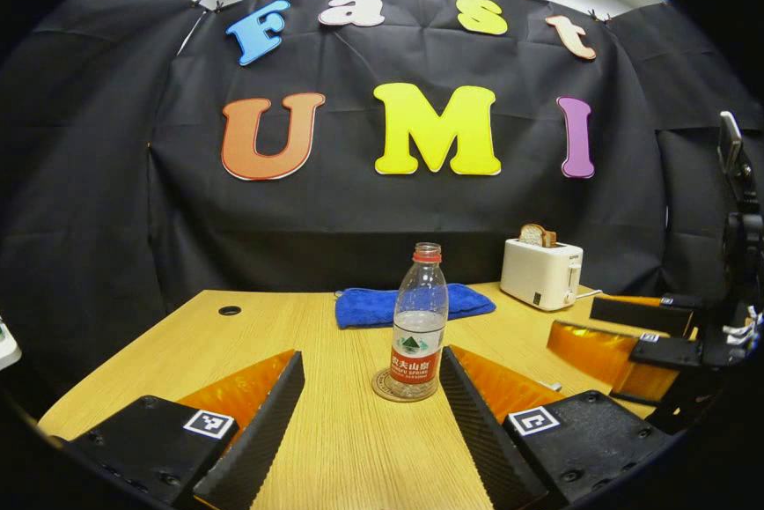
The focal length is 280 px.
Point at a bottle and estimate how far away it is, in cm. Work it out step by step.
Location: (422, 295)
Endpoints: (393, 317), (445, 324)
Apparent span = sqrt((445 - 393)**2 + (324 - 317)**2) = 52 px
Physical span ~ 5.7 cm
Distance from the camera = focal length * physical span / apparent span = 280 * 5.7 / 52 = 30.7 cm
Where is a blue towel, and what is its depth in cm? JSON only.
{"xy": [363, 306], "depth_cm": 56.5}
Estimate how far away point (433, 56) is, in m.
0.637
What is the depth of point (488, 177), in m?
0.679
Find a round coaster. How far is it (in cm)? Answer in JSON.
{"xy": [383, 392], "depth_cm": 30.4}
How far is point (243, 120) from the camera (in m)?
0.650
